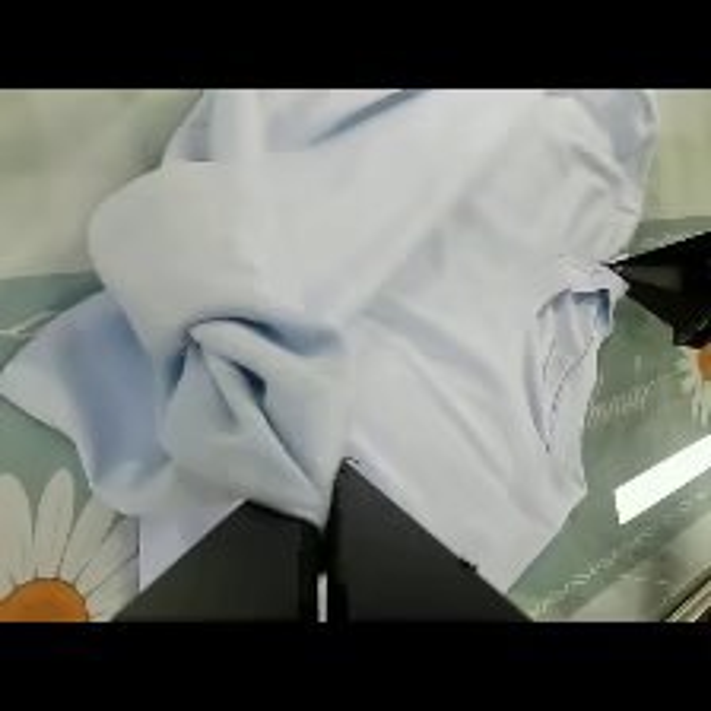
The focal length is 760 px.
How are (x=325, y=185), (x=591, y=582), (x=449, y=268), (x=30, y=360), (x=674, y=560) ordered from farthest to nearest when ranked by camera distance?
(x=674, y=560) → (x=591, y=582) → (x=449, y=268) → (x=325, y=185) → (x=30, y=360)

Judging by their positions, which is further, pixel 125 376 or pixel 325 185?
pixel 325 185

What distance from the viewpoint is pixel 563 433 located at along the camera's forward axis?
532 millimetres

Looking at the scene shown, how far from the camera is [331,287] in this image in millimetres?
400

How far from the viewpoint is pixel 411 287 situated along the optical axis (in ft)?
1.451

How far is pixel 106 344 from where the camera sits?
307 mm

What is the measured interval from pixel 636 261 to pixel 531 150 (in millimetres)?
114

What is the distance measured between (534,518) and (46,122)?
0.377 metres

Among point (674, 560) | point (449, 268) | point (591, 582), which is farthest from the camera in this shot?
point (674, 560)

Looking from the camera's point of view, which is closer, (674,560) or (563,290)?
(563,290)

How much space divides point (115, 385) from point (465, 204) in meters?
0.267

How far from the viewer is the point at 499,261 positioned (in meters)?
0.502

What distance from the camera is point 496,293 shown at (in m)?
0.496

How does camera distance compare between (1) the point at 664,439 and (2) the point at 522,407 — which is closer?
(2) the point at 522,407

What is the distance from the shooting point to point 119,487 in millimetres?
304

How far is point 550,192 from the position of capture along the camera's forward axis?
0.545 meters

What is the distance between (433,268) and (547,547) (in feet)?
0.681

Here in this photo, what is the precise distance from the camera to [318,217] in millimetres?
398

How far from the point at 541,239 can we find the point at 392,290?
15.9cm

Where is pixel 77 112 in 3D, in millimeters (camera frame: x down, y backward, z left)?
(-105, -313, 104)

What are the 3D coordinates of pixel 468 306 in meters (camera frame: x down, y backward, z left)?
(-0.038, -0.475, -0.085)

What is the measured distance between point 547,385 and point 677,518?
0.730 ft

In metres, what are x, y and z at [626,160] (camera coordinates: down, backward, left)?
(-0.166, -0.609, -0.237)
